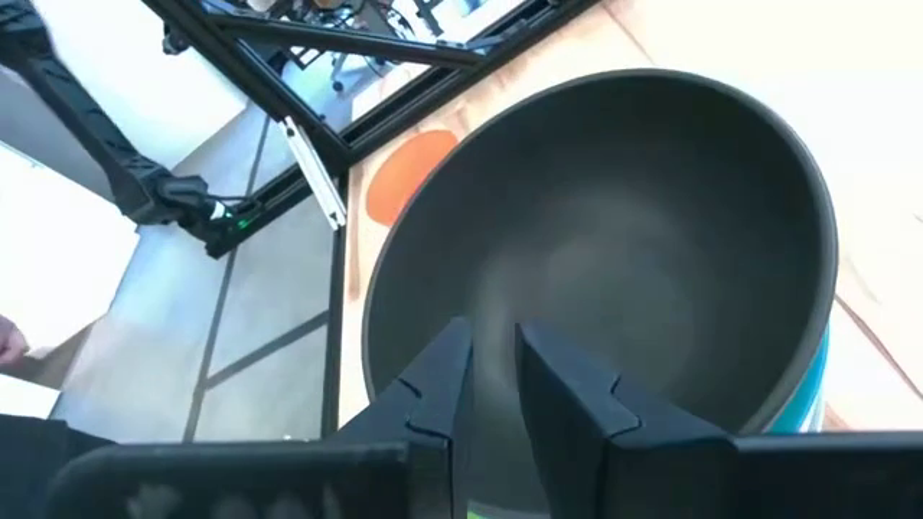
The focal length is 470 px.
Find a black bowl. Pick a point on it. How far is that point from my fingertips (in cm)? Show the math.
Where the fingertips would meet: pixel (504, 338), depth ≈ 10.9 cm
Black bowl: pixel (620, 218), depth ≈ 19.9 cm
Forward = object depth - fingertip depth = 19.9 - 10.9 = 9.0 cm
Right of the fingertips ≈ 5.8 cm
Down from the fingertips ≈ -3.5 cm
Total distance = √(forward² + right² + down²) = √(9.0² + 5.8² + (-3.5)²) = 11.3 cm
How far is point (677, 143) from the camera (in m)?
0.174
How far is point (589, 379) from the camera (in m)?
0.076
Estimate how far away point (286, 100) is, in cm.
57.3
